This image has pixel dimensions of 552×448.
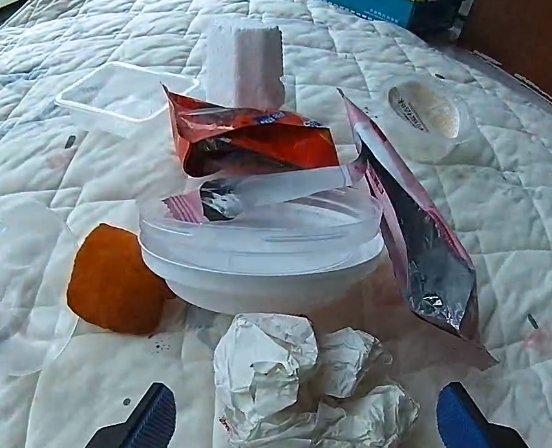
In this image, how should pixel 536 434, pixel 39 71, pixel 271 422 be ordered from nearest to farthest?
pixel 271 422
pixel 536 434
pixel 39 71

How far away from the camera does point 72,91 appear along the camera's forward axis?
281 millimetres

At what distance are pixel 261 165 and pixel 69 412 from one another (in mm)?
138

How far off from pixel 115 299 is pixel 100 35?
34.2cm

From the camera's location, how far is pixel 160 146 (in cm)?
23.8

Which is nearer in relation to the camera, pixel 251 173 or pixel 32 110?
pixel 251 173

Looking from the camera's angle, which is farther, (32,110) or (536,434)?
(32,110)

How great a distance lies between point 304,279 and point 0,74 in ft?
1.229

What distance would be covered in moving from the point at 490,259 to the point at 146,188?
0.199 metres

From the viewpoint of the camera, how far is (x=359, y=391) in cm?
11.5

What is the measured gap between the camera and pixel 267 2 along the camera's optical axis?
0.445 m

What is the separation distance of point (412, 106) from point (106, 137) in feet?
0.669

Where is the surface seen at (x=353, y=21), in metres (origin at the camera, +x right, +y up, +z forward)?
(0.086, 0.246, 0.427)

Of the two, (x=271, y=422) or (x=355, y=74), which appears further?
(x=355, y=74)

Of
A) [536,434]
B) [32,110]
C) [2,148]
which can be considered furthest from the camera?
[32,110]

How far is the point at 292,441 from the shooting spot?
0.322 ft

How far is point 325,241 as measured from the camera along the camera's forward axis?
13.5 cm

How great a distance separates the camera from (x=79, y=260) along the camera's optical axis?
150mm

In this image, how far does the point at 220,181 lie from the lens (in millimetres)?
168

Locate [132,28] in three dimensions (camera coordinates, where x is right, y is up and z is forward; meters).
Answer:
(-0.155, 0.217, 0.375)

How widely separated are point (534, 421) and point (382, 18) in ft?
1.533

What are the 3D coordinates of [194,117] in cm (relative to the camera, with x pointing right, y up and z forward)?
(-4.1, 5.4, 19.3)

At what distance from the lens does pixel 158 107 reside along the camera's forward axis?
267 mm
